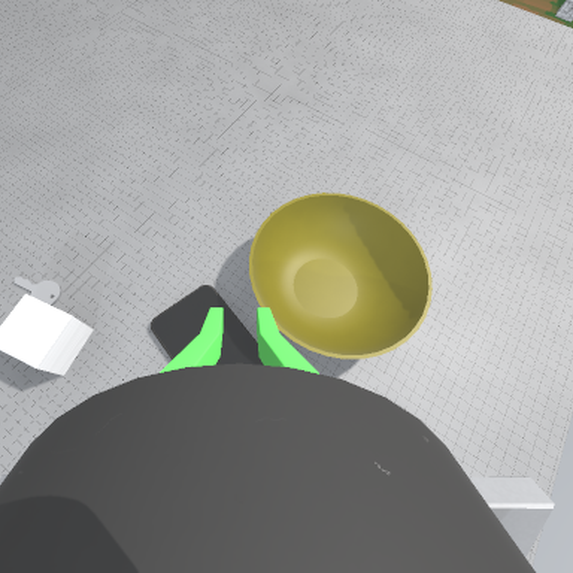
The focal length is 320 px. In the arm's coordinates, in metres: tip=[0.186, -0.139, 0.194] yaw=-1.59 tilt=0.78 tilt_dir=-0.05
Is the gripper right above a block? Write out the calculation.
Block: pixel (41, 336)
Where the gripper would land, going straight down: (235, 367)
Offset right in the picture ~ -0.152 m
Offset up in the picture ~ 0.017 m
Picture right, in the arm's axes = (cos(yaw), sin(yaw)) = (cos(-1.59), sin(-1.59)) = (-0.019, -1.000)
Picture up, in the arm's axes = (-sin(yaw), cos(yaw)) = (1.000, -0.019)
Move = offset right * picture right + offset up * picture up = -0.152 * (-0.019, -1.000) + 0.017 * (1.000, -0.019) = (0.020, 0.152) m
Goal = tip + move = (0.186, -0.139) + (0.020, 0.152) = (0.206, 0.013) m
Distance to move = sqrt(0.020**2 + 0.152**2) = 0.153 m
Lined up (within 0.02 m)? 0.153 >= 0.02, so no
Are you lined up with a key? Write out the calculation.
Key: pixel (41, 290)
Where the gripper would land, going straight down: (235, 367)
Offset right in the picture ~ -0.188 m
Offset up in the picture ~ 0.072 m
Picture right, in the arm's axes = (cos(yaw), sin(yaw)) = (cos(-1.59), sin(-1.59)) = (-0.019, -1.000)
Picture up, in the arm's axes = (-sin(yaw), cos(yaw)) = (1.000, -0.019)
Move = offset right * picture right + offset up * picture up = -0.188 * (-0.019, -1.000) + 0.072 * (1.000, -0.019) = (0.076, 0.187) m
Goal = tip + move = (0.186, -0.139) + (0.076, 0.187) = (0.262, 0.048) m
Distance to move = sqrt(0.076**2 + 0.187**2) = 0.202 m
Lined up (within 0.02 m)? 0.202 >= 0.02, so no
